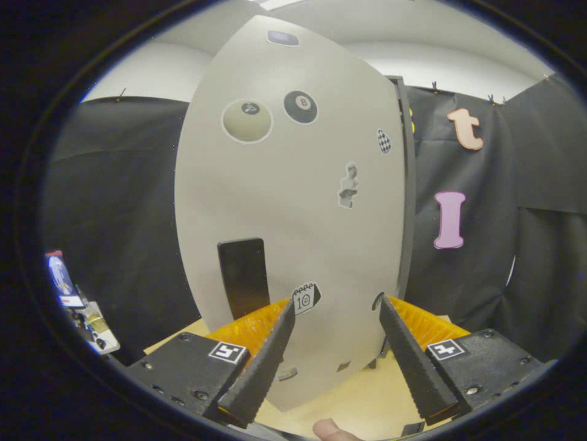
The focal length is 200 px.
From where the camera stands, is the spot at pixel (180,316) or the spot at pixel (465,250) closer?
The spot at pixel (465,250)

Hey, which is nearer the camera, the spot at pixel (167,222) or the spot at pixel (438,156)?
The spot at pixel (438,156)

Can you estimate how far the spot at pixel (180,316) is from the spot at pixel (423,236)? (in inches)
Around 59.0 inches

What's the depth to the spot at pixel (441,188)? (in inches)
Around 27.5 inches

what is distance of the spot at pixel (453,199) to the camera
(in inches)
Around 26.6 inches

